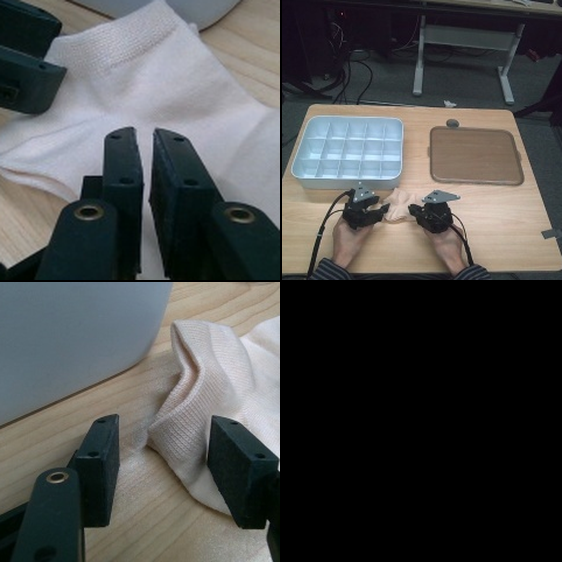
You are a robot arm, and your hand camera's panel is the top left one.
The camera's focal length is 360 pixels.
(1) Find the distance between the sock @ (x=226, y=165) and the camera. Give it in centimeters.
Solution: 11.4 cm
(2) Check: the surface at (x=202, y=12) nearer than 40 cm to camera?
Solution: yes
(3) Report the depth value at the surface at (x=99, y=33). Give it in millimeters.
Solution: 138 mm
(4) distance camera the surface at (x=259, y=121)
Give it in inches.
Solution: 4.9 in
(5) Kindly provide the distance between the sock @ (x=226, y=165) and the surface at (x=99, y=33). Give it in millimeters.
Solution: 70 mm
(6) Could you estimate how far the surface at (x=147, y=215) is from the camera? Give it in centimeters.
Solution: 11.7 cm
